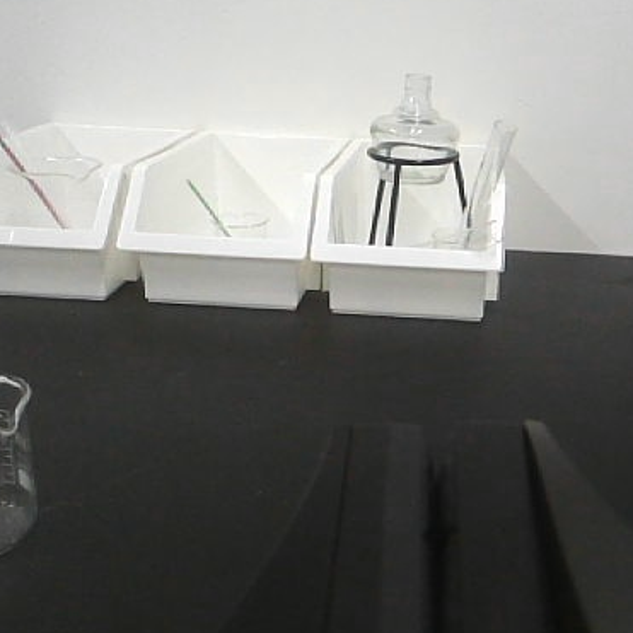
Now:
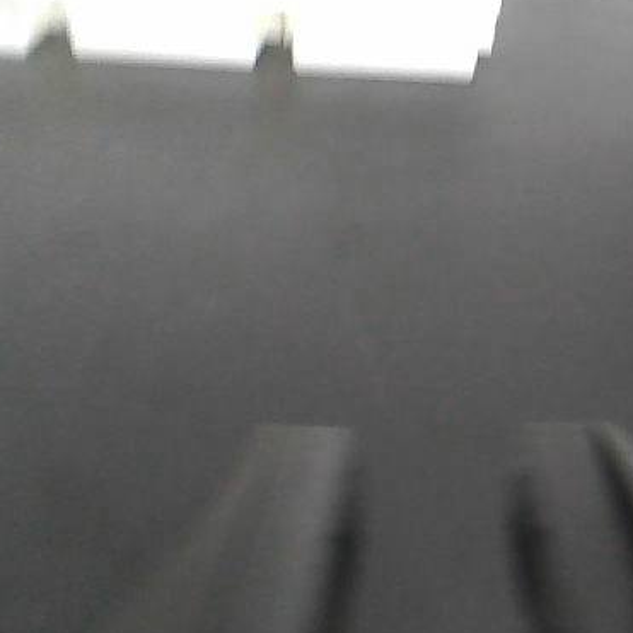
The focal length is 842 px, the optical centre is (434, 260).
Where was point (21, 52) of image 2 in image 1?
[101, 293]
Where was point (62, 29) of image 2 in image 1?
[137, 277]
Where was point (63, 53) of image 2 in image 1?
[138, 295]
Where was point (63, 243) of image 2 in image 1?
[136, 439]
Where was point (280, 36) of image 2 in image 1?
[319, 284]
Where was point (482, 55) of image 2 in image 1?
[488, 301]
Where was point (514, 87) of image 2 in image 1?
[517, 328]
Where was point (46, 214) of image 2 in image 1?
[122, 417]
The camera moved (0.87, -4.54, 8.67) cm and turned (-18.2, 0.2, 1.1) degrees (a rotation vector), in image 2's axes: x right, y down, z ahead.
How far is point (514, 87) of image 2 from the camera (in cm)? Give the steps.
Match in image 1: (517, 328)
Lens distortion: small
Corrected for the turn = (517, 328) rotated by (18.2, -0.2, -1.1) degrees = (515, 55)
Shift in y = 55 - 87 = -32 px
Pixels from centre = 55 - 260 = -205 px
Depth = (focal length · move down - pixels from centre · move ahead) / shift = (842 · (-4.54) - (-205) · 8.67) / (-32) = (-3822.68 - (-1777.35)) / (-32) = -2045.33 / (-32) = 63.9 cm
